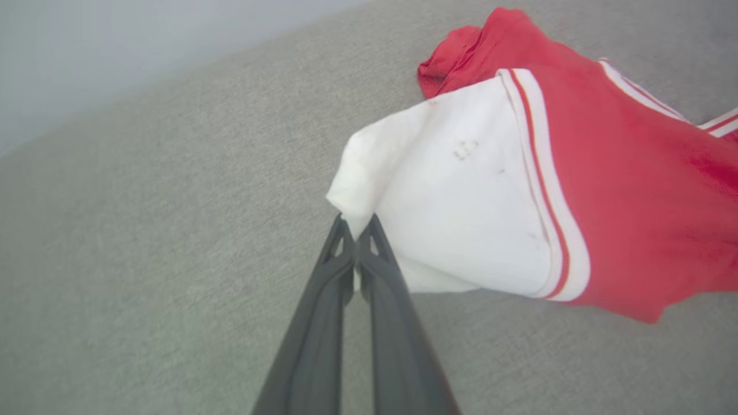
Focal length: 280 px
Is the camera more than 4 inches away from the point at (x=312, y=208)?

Yes

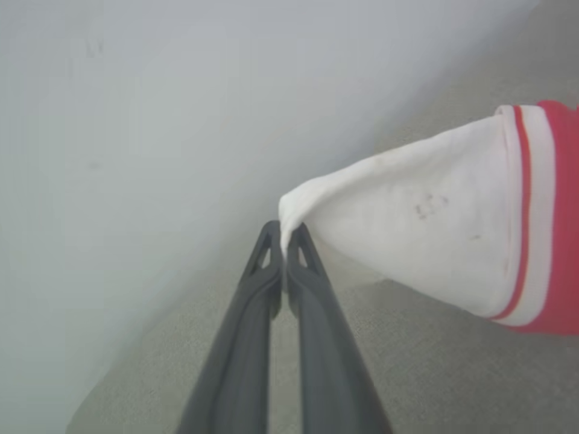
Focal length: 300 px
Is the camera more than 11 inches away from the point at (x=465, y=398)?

No

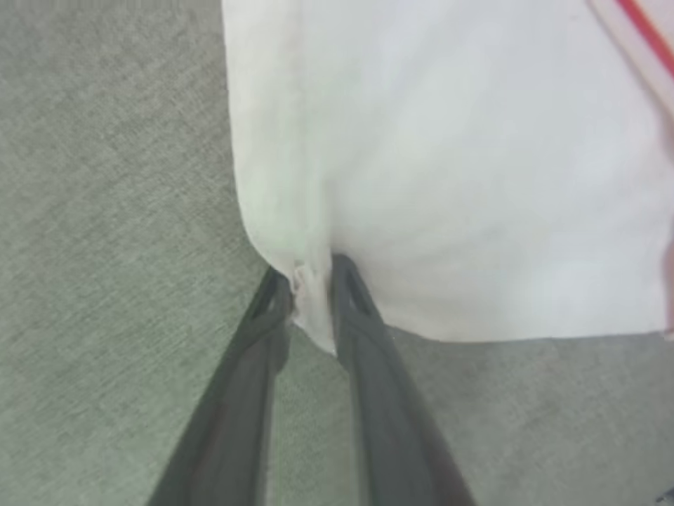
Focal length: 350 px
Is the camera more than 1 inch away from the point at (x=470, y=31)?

Yes

